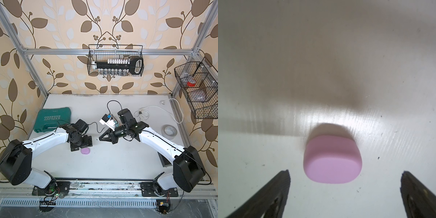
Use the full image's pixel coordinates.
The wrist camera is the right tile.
Q1. How far do the arm's fingertips sit from the pink case located at 332,162? Answer in a sentence.
A1. The Euclidean distance from the gripper fingertips to the pink case located at 332,162 is 1.8 centimetres.

